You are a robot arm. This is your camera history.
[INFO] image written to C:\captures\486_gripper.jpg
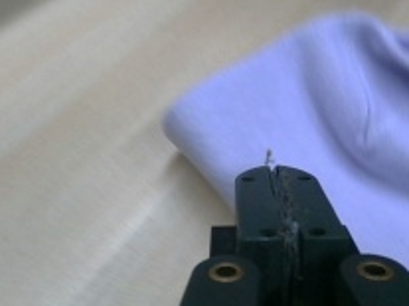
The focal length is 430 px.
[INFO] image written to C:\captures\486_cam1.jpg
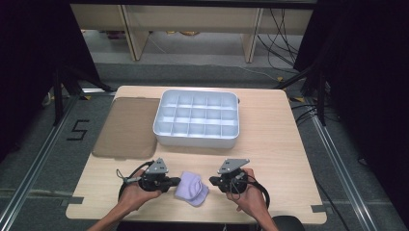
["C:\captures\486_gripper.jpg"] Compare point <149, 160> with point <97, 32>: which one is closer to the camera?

point <149, 160>

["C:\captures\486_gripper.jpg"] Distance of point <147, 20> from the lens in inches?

6.9

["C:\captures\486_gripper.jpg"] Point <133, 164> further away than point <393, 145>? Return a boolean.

True

